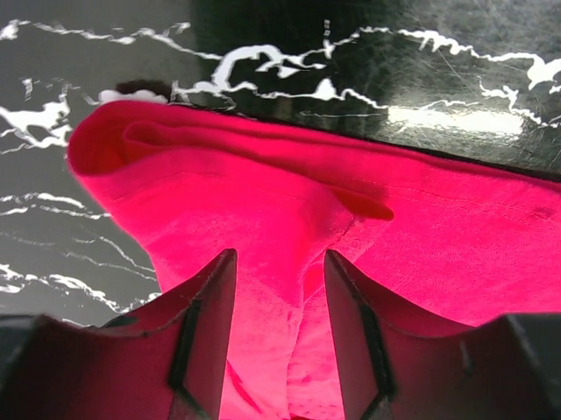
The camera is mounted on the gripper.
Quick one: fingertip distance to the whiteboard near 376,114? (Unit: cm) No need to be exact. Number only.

Whiteboard not found.

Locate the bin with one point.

No bin in this image.

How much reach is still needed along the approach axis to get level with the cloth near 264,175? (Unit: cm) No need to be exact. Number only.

3

